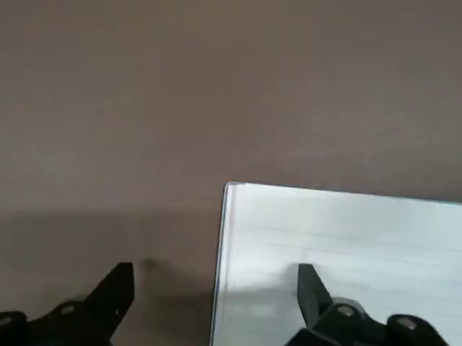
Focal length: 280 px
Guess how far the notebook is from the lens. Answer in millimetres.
around 147 millimeters
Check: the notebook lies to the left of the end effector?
no
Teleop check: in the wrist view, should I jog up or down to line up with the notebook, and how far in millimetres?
12 millimeters up
